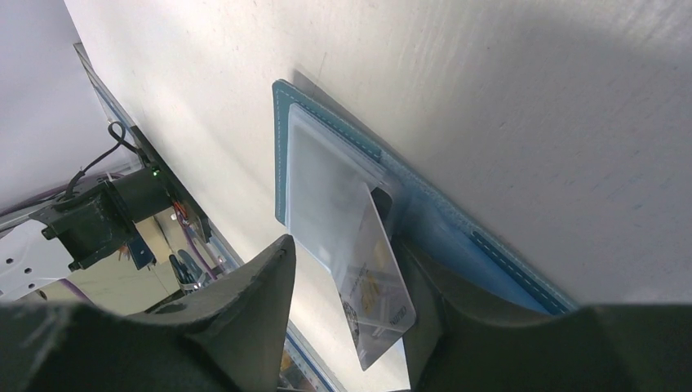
Would you need to slide right to line up with the teal card holder at <424, 208>?
A: Yes
B: No
A: Yes
Sideways, where's the pale credit card at <375, 286> compared to the fingertips (mm)?
right 12 mm
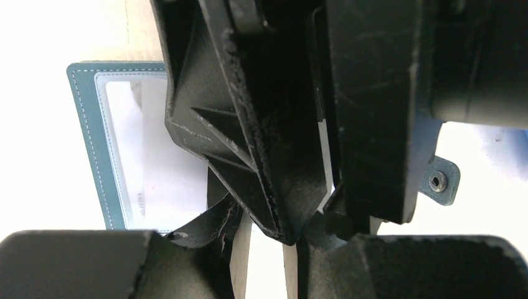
Would you need to slide right to line up with the stitched teal card holder at <99, 143>?
A: Yes
B: No
B: No
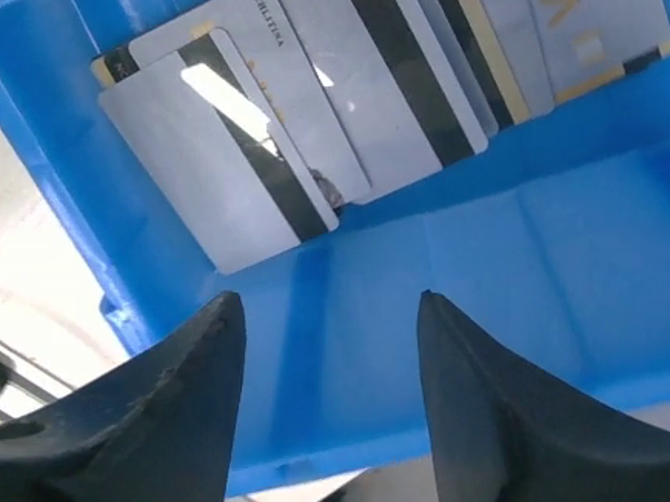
Would you need to slide right to line up with the credit cards at <382, 45>?
A: Yes
B: No
A: Yes
